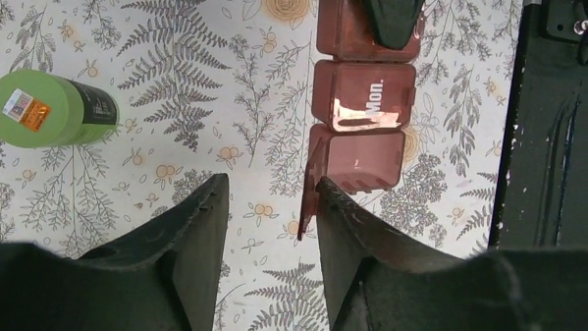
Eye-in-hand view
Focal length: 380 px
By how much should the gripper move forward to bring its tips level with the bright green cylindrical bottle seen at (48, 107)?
Counting only the direction the gripper points, the bright green cylindrical bottle seen at (48, 107) is ahead of the jaw tips by 8.4 centimetres.
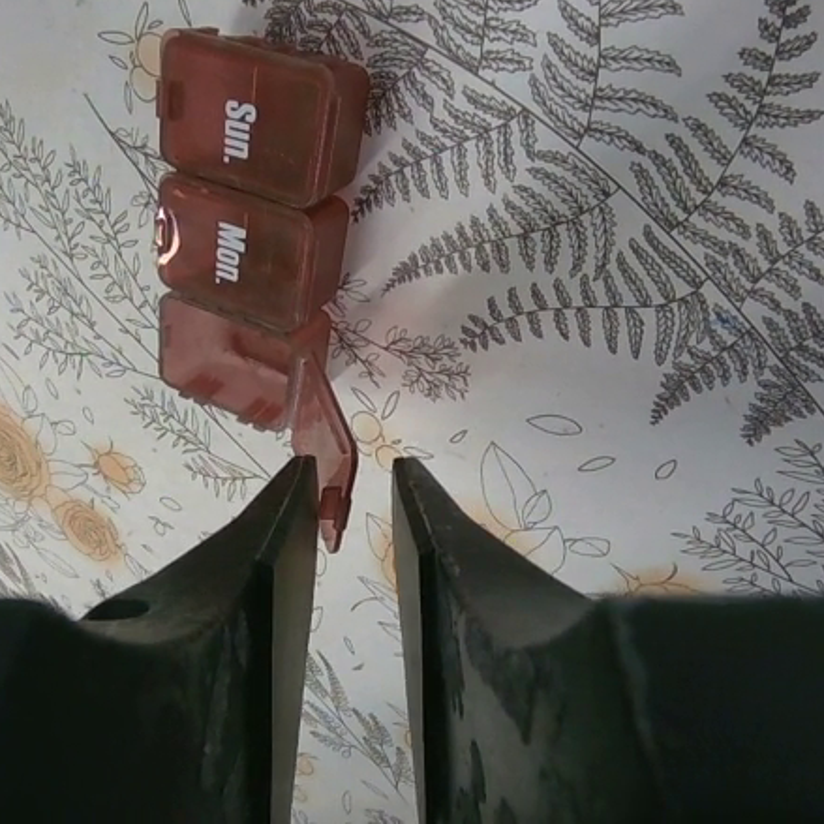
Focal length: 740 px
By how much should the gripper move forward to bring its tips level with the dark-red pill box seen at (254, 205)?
Counting only the direction the gripper points, the dark-red pill box seen at (254, 205) is ahead of the jaw tips by 4.5 centimetres.
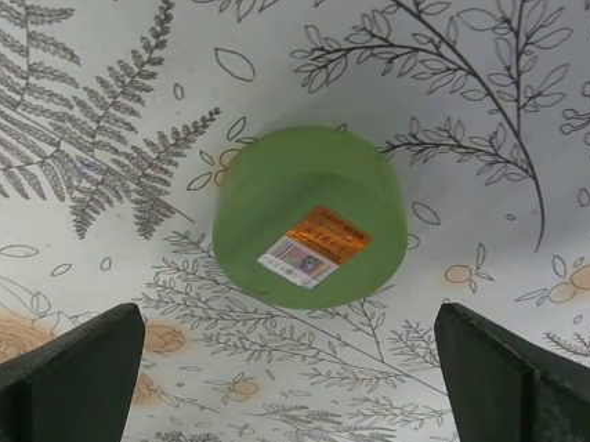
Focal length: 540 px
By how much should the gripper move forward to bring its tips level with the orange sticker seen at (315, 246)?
Counting only the direction the gripper points, the orange sticker seen at (315, 246) is ahead of the jaw tips by 0.6 centimetres.
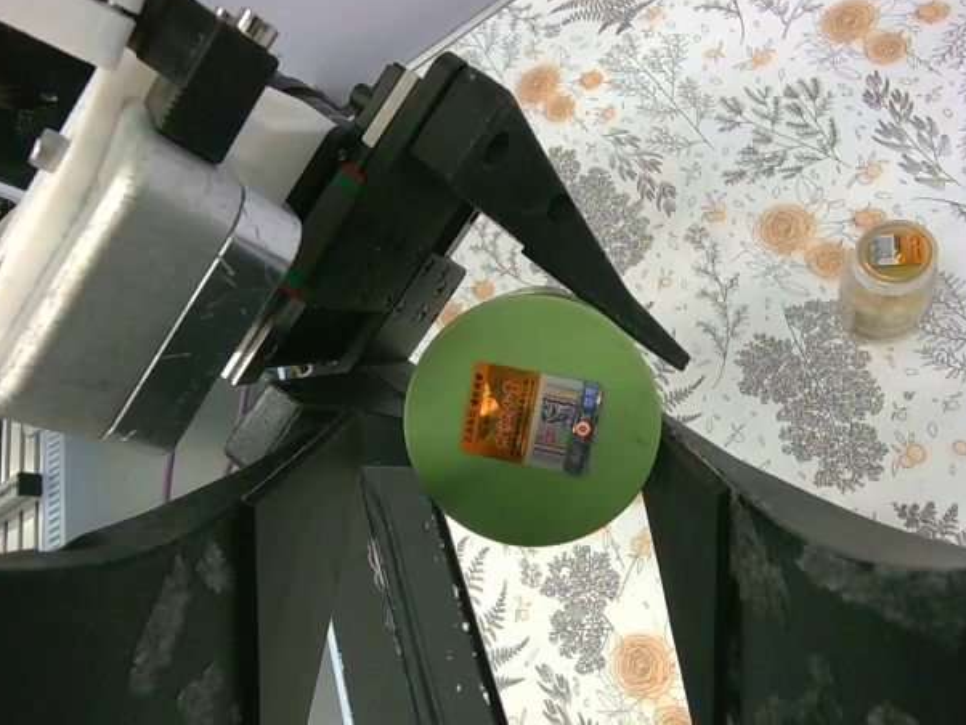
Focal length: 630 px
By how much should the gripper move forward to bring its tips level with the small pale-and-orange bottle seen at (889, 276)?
Counting only the direction the gripper points, the small pale-and-orange bottle seen at (889, 276) is ahead of the jaw tips by 16.5 centimetres.
